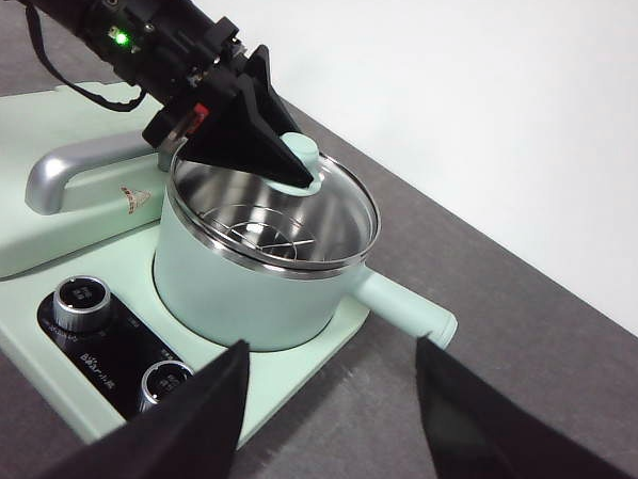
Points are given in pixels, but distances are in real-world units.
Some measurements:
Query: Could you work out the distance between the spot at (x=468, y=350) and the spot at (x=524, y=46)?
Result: roughly 15.2 inches
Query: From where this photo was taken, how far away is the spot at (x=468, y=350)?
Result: roughly 20.1 inches
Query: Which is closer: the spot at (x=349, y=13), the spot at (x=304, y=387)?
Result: the spot at (x=304, y=387)
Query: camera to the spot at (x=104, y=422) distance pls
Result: roughly 11.1 inches
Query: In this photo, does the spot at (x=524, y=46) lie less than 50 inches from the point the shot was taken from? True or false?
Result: true
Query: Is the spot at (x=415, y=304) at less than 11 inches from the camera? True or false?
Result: false
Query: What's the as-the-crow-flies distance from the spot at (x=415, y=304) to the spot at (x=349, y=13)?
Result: roughly 20.6 inches
